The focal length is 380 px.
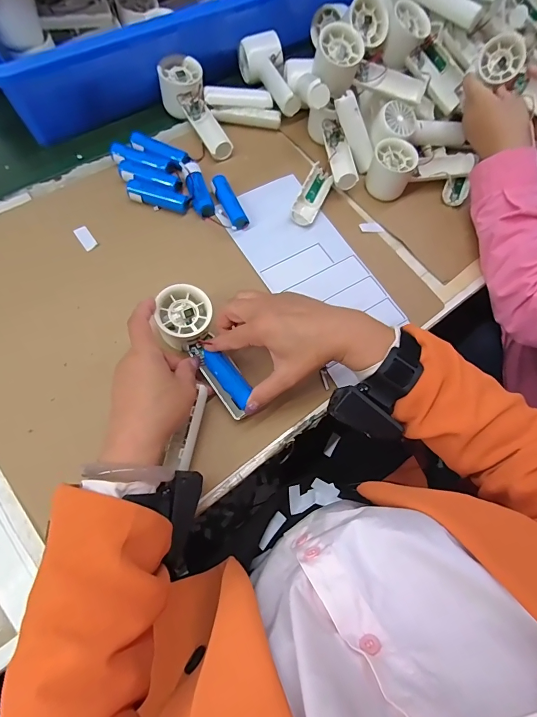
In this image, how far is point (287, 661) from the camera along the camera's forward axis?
21.0 centimetres

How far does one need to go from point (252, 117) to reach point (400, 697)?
63.5 cm

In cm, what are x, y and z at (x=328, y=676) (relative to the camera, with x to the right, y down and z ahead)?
(3.2, 17.0, 19.1)

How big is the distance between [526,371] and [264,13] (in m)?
0.68

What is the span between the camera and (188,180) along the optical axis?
0.50m

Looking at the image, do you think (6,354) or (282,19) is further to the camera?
(282,19)

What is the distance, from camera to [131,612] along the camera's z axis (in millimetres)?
258

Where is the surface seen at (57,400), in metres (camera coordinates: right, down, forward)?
(-0.219, 0.046, 0.411)

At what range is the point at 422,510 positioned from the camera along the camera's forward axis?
26.3cm

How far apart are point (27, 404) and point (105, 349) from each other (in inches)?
3.65

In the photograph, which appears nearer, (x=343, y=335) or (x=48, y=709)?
(x=48, y=709)

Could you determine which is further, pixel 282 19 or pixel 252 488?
pixel 252 488

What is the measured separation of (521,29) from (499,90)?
0.742 ft

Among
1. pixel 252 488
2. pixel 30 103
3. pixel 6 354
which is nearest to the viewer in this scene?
pixel 6 354

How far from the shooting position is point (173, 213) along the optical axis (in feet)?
1.64

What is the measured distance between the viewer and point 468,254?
1.641ft

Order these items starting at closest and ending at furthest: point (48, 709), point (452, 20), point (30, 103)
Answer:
point (48, 709), point (30, 103), point (452, 20)

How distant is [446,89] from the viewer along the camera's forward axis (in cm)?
54.9

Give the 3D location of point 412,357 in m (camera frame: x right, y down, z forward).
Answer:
(0.128, 0.000, 0.328)

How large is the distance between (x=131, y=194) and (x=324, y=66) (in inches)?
11.41

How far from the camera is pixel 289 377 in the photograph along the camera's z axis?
34.9 centimetres

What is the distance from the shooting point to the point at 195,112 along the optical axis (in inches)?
21.65

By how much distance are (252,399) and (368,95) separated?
47.9 centimetres
